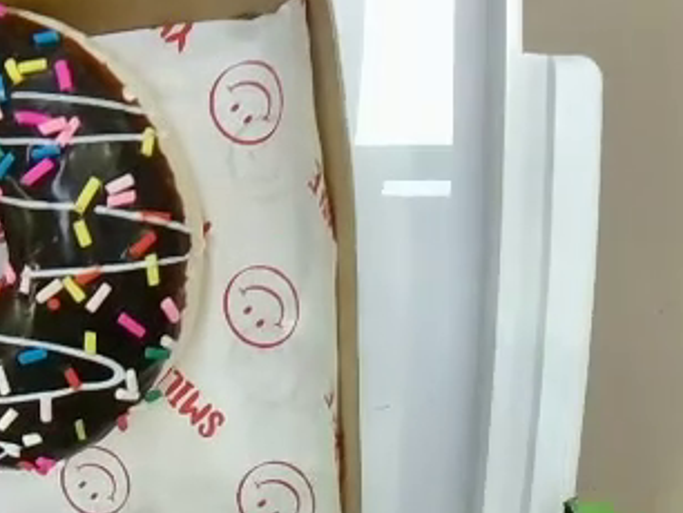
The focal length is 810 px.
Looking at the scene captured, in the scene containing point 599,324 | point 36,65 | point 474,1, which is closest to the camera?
point 36,65

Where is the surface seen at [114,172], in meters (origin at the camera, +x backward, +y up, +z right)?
(-0.137, 0.015, -0.039)

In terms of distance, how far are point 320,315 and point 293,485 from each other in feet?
0.129

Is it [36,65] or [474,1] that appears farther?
[474,1]

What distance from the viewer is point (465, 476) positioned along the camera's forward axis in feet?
0.563

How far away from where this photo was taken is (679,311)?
0.594 feet

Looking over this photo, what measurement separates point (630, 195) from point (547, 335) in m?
0.045

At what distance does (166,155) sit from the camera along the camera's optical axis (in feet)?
0.473

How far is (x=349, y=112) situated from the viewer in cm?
16.8

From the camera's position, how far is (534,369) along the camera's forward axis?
159 millimetres

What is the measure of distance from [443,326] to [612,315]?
1.71 inches

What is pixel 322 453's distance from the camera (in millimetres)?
175

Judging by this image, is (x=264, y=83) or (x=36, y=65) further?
(x=264, y=83)

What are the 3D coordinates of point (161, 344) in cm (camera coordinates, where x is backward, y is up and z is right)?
(-14.5, -1.6, -3.3)

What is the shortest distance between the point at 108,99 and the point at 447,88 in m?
0.068

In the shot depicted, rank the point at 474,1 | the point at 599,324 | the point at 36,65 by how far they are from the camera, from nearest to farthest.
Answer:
1. the point at 36,65
2. the point at 474,1
3. the point at 599,324

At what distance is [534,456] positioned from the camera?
6.30 inches

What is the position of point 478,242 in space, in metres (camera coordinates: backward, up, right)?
(-0.164, 0.003, 0.028)

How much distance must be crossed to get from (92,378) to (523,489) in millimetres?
91

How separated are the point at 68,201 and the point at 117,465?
71mm

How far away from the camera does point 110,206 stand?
13.6 cm

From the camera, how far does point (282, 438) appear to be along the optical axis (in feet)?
0.573

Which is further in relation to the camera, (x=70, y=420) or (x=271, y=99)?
(x=271, y=99)
